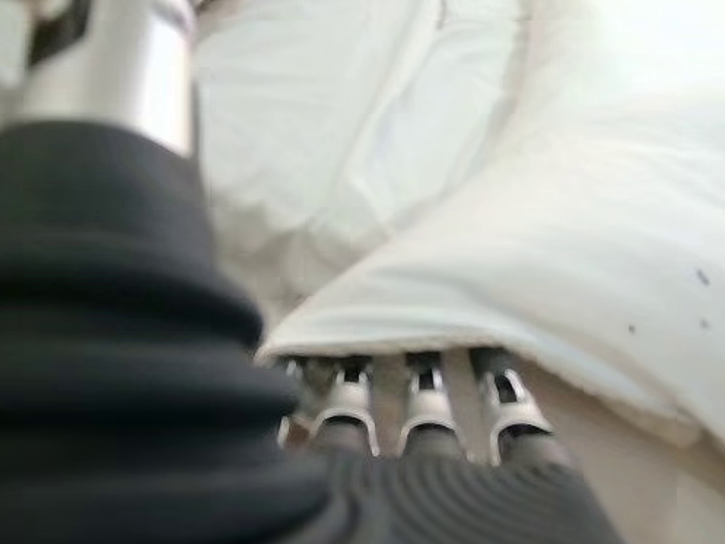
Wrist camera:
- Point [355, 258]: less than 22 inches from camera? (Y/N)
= Y
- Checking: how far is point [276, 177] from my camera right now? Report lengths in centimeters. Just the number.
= 42
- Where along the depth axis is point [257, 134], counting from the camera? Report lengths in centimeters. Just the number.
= 44
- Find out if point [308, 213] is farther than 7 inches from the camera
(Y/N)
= Y
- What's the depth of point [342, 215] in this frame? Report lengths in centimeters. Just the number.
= 41
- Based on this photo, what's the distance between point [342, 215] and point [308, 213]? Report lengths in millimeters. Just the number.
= 31
